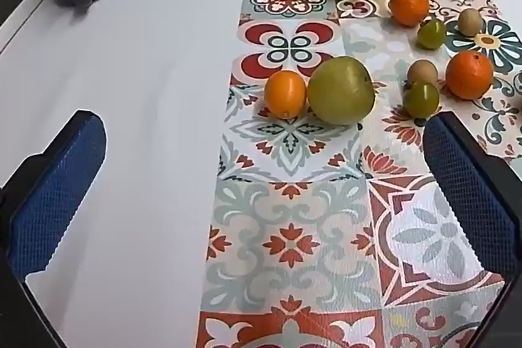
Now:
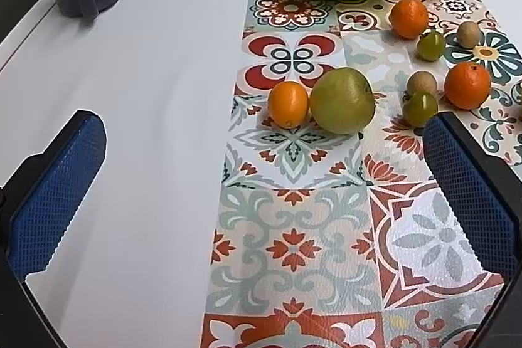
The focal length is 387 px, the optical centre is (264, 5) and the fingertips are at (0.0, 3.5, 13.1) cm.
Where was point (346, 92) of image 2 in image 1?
[344, 82]
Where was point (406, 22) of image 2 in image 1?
[406, 10]
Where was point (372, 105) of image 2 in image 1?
[372, 95]
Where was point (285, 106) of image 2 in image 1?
[282, 96]
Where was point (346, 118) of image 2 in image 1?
[345, 109]
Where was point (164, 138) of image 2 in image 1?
[157, 130]
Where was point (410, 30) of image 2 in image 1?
[409, 17]
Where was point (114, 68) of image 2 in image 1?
[107, 58]
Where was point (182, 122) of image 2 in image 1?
[176, 113]
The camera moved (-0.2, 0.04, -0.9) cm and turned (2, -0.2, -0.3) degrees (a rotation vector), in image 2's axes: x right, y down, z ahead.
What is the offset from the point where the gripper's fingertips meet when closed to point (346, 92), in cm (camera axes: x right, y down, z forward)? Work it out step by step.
Same point in image 1: (344, 82)
Lens distortion: small
Corrected for the turn = (344, 82) rotated by (-2, 0.2, 0.3) degrees = (346, 97)
Parallax in y = 97 - 92 = 5 px, too small to triangulate
Depth: about 25.8 cm
Right of the camera: about 5.6 cm
Down from the camera: about 6.1 cm
Offset = (right, down, depth) - fingertips = (5.6, 6.1, 25.8) - (0.0, 3.5, 13.1) = (5.6, 2.6, 12.7) cm
Between the fingers? no
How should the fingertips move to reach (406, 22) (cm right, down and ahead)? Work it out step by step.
Same point in image 1: (406, 10)
Lens distortion: small
Corrected for the turn = (406, 10) rotated by (-2, 0.2, 0.3) degrees = (408, 24)
Parallax in x = 408 - 406 = 2 px, too small to triangulate
Depth: about 35.6 cm
Right of the camera: about 13.7 cm
Down from the camera: about 1.7 cm
Offset = (right, down, depth) - fingertips = (13.7, 1.7, 35.6) - (0.0, 3.5, 13.1) = (13.7, -1.8, 22.5) cm
Between the fingers? no
